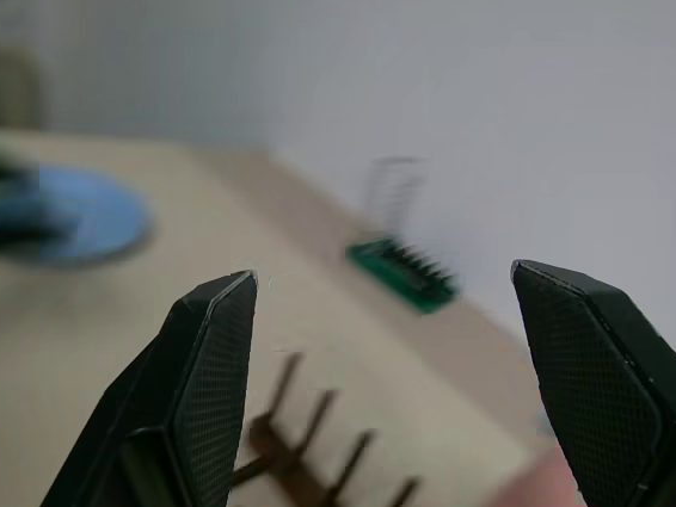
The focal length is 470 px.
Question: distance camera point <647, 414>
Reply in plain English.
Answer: Somewhere near 60 millimetres.

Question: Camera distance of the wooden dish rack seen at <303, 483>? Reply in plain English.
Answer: Its depth is about 326 millimetres.

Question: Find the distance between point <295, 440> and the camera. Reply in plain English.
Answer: Close to 370 millimetres.

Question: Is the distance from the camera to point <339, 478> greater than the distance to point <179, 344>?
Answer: yes

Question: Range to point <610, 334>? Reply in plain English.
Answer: Around 68 millimetres.

